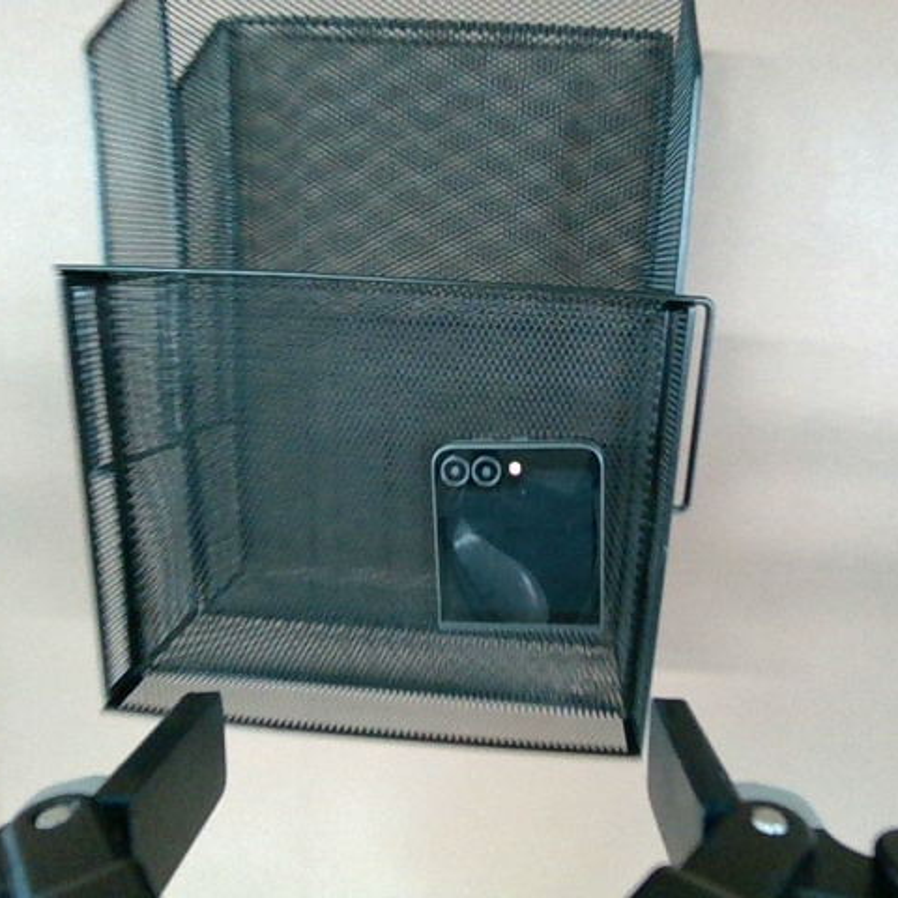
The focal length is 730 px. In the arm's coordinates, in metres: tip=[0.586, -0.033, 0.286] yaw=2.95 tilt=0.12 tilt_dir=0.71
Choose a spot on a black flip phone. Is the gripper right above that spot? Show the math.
Black flip phone: at (517, 535)
Spot straight below the gripper: (488, 521)
Error right in the picture ≈ 0.012 m
Error up in the picture ≈ -0.006 m
Picture right, in the arm's axes = (cos(yaw), sin(yaw)) = (cos(2.95), sin(2.95)) = (-0.982, 0.190)
Picture up, in the arm's axes = (-sin(yaw), cos(yaw)) = (-0.190, -0.982)
Move = error right × picture right + error up × picture up = 0.012 × (-0.982, 0.190) + (-0.006) × (-0.190, -0.982) = (-0.011, 0.008) m
New position = tip + move = (0.586, -0.033) + (-0.011, 0.008) = (0.575, -0.025) m
Length of the move = √((-0.011)² + 0.008²) = 0.014 m
Lined up (within 0.02 m)? 0.014 < 0.02, so yes
